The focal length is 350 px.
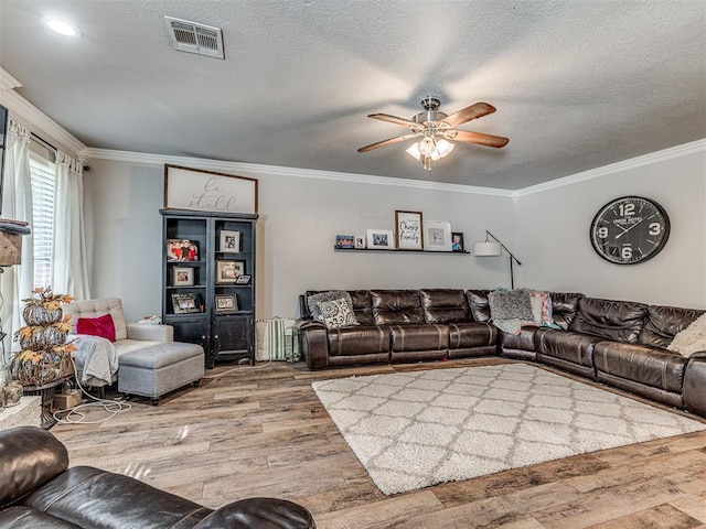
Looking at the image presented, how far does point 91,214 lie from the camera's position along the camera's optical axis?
4.14 m

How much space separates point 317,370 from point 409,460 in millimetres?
2144

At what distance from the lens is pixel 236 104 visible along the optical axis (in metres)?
2.99

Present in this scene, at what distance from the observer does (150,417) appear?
9.24ft

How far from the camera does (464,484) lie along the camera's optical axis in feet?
6.45

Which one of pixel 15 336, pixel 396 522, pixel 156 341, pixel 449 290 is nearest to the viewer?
pixel 396 522

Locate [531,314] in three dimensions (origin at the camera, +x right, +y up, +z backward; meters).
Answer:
(2.53, -0.71, -4.95)

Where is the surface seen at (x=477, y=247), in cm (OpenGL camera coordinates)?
(198, 27, -556)

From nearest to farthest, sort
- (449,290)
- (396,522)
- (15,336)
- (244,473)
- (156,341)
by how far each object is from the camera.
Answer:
(396,522) < (244,473) < (15,336) < (156,341) < (449,290)

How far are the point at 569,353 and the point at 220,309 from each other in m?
4.22

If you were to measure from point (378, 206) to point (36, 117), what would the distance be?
403cm

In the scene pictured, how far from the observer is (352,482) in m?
1.98

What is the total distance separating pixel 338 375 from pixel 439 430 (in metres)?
1.61

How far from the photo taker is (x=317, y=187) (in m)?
5.14

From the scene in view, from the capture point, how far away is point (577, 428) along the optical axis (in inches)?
103

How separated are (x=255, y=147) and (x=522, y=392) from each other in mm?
3876

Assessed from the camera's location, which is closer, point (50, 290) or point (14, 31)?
point (14, 31)

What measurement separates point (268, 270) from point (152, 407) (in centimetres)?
227

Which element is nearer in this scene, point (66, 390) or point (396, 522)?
point (396, 522)

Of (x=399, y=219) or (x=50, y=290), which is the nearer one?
(x=50, y=290)

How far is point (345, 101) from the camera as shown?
293cm

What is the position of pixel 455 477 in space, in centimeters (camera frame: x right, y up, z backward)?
(59, -123, -201)

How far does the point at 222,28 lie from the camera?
2.04m
